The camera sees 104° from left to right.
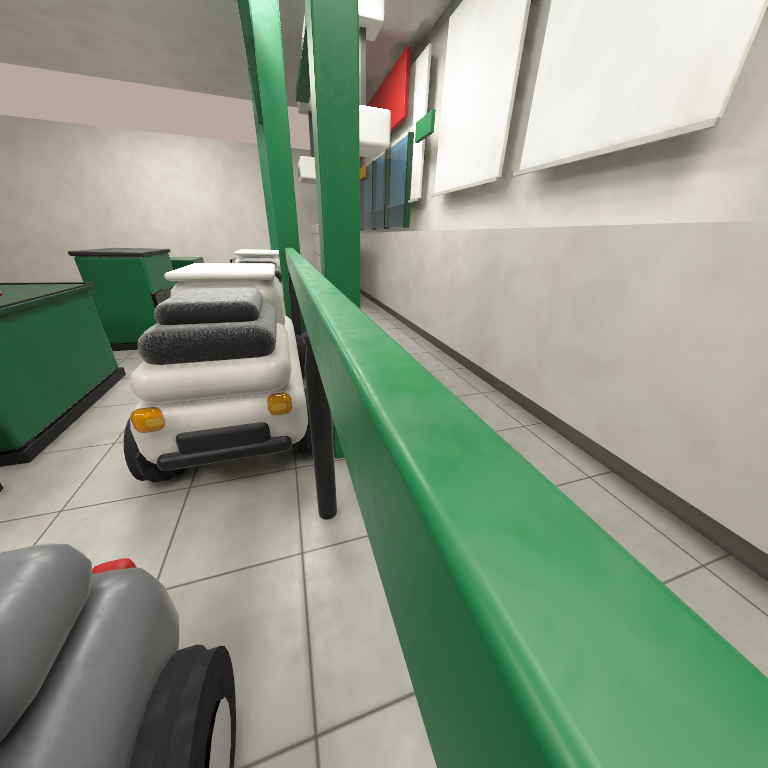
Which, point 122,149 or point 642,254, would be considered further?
point 122,149

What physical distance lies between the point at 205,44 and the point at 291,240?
346.0cm

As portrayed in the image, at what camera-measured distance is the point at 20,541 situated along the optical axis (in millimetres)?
1409

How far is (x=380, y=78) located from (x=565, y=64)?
13.410 ft

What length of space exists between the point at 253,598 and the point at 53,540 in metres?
1.075

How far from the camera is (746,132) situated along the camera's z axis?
1.289 m

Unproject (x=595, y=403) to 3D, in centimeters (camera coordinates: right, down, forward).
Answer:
(132.9, 12.3, 185.8)

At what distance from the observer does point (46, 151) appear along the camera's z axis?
205.34 inches

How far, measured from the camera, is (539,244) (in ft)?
6.981

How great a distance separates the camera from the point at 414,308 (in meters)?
4.335

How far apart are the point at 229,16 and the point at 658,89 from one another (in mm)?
4647

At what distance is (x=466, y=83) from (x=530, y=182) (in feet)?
4.452

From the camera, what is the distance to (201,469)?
1.872 m

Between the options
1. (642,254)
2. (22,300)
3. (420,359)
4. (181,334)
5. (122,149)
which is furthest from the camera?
(122,149)

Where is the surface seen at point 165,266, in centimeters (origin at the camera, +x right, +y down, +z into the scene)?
(-292.9, -157.5, 396.2)

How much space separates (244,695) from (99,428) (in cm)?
221.7

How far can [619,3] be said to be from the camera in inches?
61.90

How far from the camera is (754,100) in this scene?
4.127 ft

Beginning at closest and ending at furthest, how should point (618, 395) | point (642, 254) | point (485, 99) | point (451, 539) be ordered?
point (451, 539) < point (642, 254) < point (618, 395) < point (485, 99)

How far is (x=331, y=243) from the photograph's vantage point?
4.661 ft

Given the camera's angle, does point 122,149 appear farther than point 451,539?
Yes

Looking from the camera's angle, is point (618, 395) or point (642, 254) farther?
point (618, 395)

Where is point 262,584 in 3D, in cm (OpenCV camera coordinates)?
(-52.1, 86.0, 126.7)
